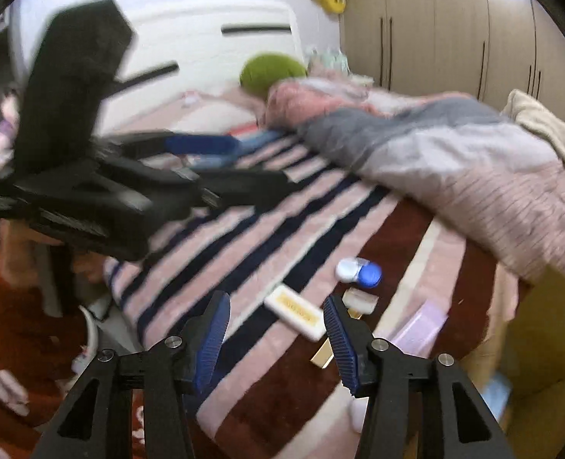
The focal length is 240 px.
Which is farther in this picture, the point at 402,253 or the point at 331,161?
the point at 331,161

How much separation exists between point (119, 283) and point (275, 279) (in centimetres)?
27.7

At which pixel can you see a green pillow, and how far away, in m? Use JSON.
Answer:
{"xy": [272, 71], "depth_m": 0.663}

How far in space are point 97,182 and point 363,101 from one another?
77.0cm

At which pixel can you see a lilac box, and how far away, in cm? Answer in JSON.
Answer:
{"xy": [420, 328], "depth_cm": 21.2}

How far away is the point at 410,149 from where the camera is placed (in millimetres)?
377

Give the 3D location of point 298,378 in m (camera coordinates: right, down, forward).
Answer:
(0.019, 0.160, 0.218)

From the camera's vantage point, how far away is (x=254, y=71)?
26.48 inches

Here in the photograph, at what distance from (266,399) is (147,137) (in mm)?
271

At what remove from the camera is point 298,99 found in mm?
555

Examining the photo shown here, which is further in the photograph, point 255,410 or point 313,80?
point 313,80

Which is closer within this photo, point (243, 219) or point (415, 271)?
point (415, 271)

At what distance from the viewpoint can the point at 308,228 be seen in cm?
37.8

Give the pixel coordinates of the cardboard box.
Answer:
(535,322)

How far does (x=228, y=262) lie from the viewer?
342mm

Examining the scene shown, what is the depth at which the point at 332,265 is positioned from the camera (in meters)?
0.32

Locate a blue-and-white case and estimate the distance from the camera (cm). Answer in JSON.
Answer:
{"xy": [359, 271], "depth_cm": 29.7}

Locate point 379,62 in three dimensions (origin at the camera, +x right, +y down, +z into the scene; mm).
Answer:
(838, -1420, 1515)

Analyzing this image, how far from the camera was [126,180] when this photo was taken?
8.8 cm

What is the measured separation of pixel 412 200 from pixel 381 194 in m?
0.07

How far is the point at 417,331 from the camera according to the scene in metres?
0.21
